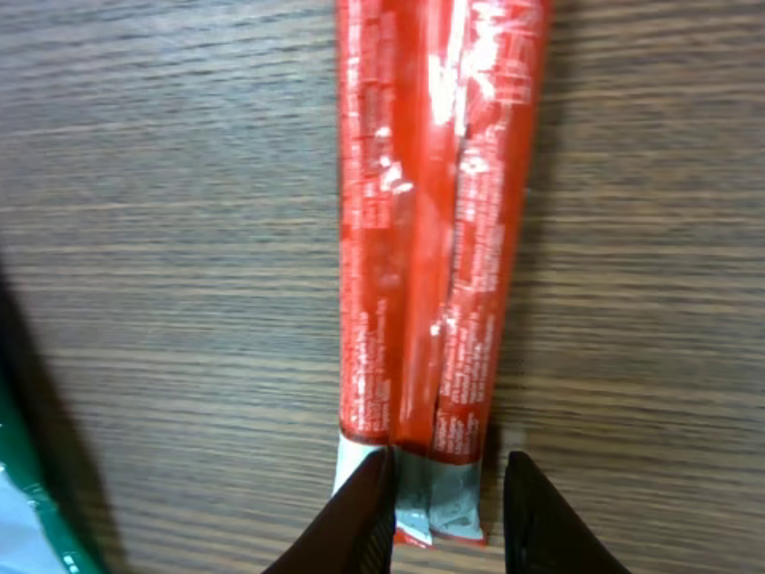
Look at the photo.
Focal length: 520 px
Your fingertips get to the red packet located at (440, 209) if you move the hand 0 centimetres left, 5 centimetres up and 0 centimetres forward.
